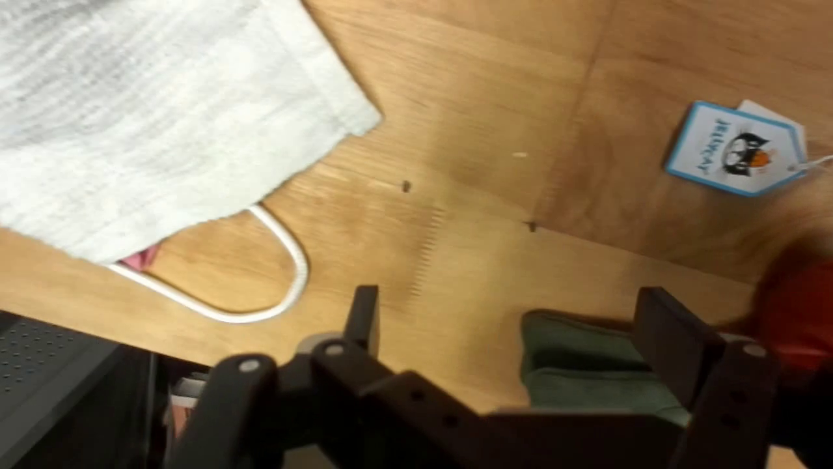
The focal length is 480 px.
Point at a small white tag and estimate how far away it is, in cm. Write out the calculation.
Location: (738, 150)
Edge pixels: (680, 137), (795, 166)
Size in pixels = sqrt((795 - 680)^2 + (166 - 137)^2) = 119 px
True size: about 5.0 cm
Depth = focal length * true size / size in pixels = 480 * 5.0 / 119 = 20.2 cm
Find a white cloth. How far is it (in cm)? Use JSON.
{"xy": [177, 99], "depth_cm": 21.9}
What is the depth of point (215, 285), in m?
0.27
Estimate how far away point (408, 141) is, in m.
0.23
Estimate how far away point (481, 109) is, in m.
0.22
